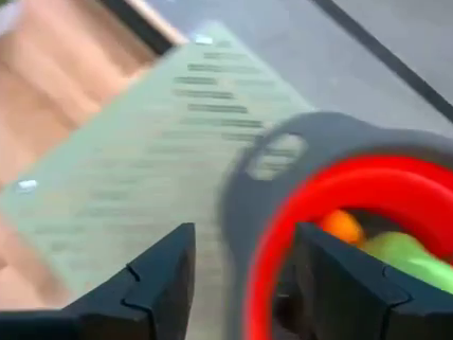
[request] What's the forward offset of the orange fruit @ 340,225 from the fingertips along the tool axis?
A) 1 inch
B) 4 inches
C) 7 inches
D) 2 inches
[reply] B
[request] Tell me the sideways distance I'd have to cover to line up with the orange fruit @ 340,225.
A) left 3 inches
B) right 3 inches
[reply] B
